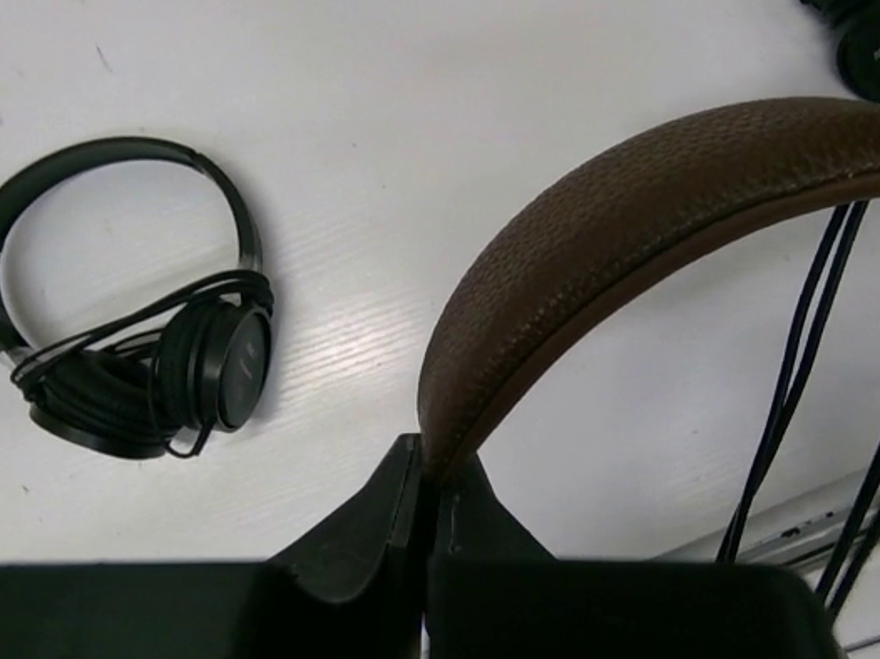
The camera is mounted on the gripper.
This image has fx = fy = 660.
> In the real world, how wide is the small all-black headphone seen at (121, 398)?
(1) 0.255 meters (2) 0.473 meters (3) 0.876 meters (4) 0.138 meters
4
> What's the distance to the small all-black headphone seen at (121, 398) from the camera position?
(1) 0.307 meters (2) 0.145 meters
1
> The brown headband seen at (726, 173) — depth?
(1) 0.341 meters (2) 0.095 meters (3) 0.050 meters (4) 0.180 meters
2
